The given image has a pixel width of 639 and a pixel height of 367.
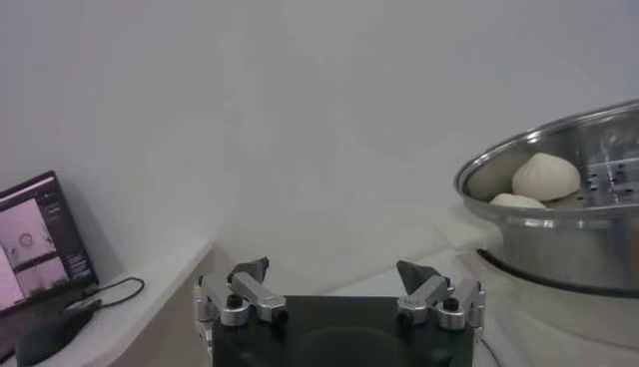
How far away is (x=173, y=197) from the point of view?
71.7 cm

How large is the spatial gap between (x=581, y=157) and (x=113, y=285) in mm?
827

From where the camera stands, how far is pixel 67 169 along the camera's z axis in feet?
2.386

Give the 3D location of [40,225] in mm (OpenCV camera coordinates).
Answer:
(-618, 82, 723)

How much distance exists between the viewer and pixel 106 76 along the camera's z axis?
26.82 inches

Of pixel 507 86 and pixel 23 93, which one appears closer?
pixel 507 86

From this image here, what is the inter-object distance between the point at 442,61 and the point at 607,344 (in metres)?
0.509

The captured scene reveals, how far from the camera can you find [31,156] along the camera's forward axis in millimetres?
729

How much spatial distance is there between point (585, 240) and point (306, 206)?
0.502 m

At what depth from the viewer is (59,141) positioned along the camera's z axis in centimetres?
71.6

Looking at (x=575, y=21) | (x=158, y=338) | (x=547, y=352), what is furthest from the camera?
(x=158, y=338)

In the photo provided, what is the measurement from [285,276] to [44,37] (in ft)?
2.325

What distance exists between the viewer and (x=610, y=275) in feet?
0.802

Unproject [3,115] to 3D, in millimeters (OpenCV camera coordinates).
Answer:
(-691, -161, 715)

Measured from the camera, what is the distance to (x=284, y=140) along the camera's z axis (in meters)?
0.673

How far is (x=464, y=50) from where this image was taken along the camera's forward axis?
0.615 metres

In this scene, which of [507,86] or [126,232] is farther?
[126,232]

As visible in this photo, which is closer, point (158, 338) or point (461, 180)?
point (461, 180)

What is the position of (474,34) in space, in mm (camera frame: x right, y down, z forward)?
(289, -288, 609)

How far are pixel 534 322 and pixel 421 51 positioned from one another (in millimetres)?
492

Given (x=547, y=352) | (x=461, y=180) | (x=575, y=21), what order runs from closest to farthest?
(x=547, y=352)
(x=461, y=180)
(x=575, y=21)

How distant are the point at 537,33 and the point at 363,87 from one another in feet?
1.082

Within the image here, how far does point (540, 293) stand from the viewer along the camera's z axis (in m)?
0.297
